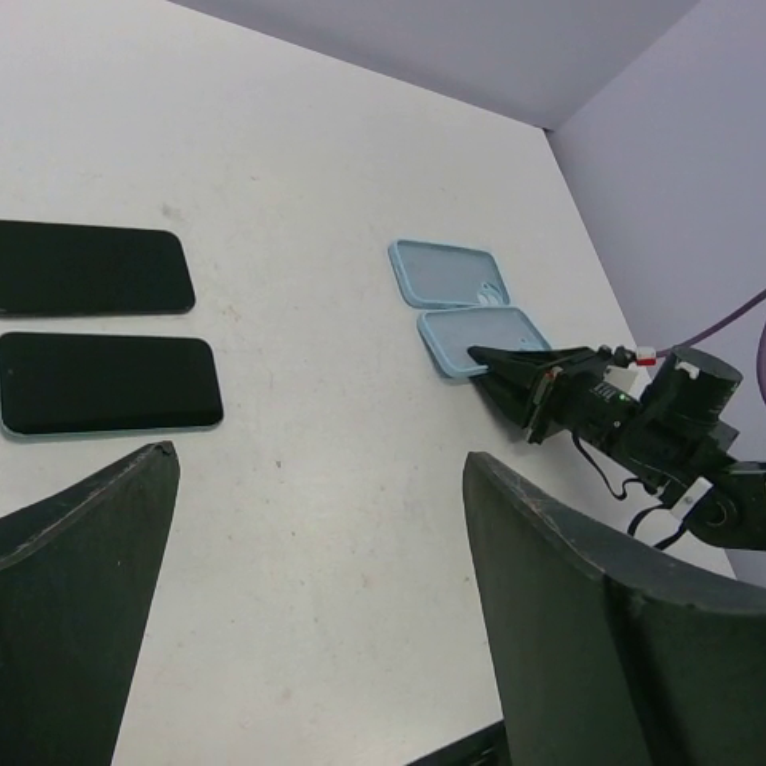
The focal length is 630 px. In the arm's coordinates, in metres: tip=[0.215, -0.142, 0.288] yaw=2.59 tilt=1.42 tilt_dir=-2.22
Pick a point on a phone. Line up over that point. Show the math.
Phone: pixel (42, 270)
Where the gripper would land: (75, 617)
Offset right in the image ≈ -0.069 m
Offset up in the image ≈ 0.215 m
Image right, in the arm's axes = (cos(yaw), sin(yaw)) = (cos(2.59), sin(2.59)) = (-0.852, 0.524)
Image up, in the arm's axes = (-sin(yaw), cos(yaw)) = (-0.524, -0.852)
Move = offset right × image right + offset up × image up = -0.069 × (-0.852, 0.524) + 0.215 × (-0.524, -0.852) = (-0.054, -0.219) m
Goal = tip + move = (0.215, -0.142) + (-0.054, -0.219) = (0.161, -0.361) m
Length of the move = √((-0.054)² + (-0.219)²) = 0.226 m
Lined up to begin with (within 0.02 m)? 0.226 ≥ 0.02, so no
